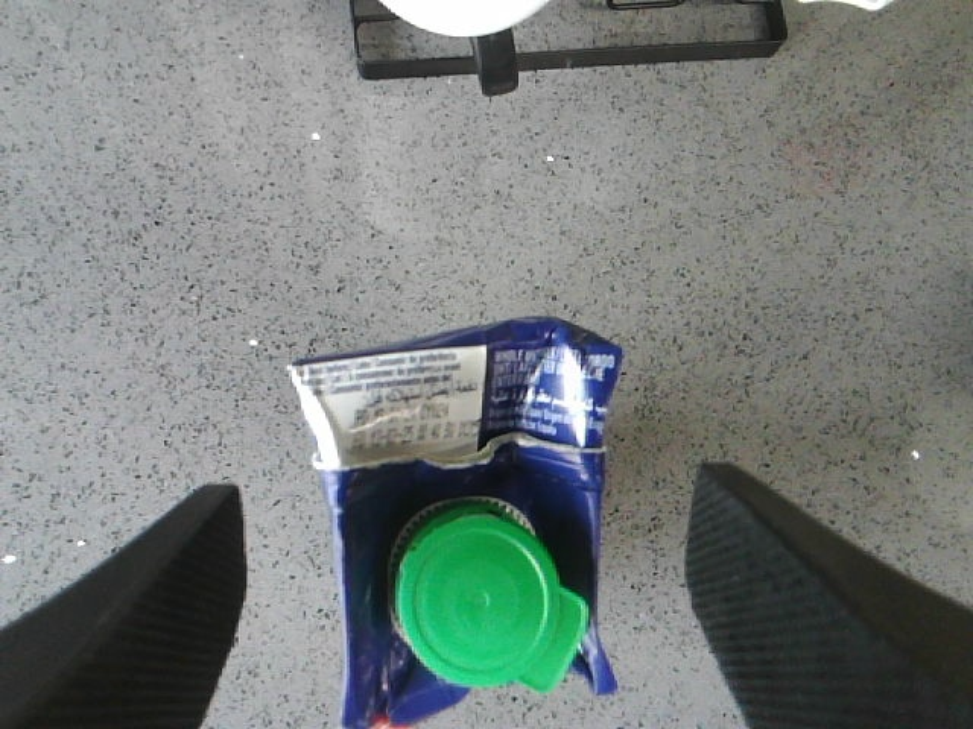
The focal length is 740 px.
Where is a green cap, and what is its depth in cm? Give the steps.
Position in the image: (488, 615)
Endpoints: (402, 557), (574, 651)
Apparent span = √((574 - 402)² + (651 - 557)²) = 196 px
Physical span ≈ 3.7 cm
Distance from the camera = focal length × physical span / apparent span = 740 × 3.7 / 196 = 14.0 cm
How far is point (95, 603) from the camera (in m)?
0.07
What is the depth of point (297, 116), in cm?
38.4
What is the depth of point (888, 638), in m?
0.07
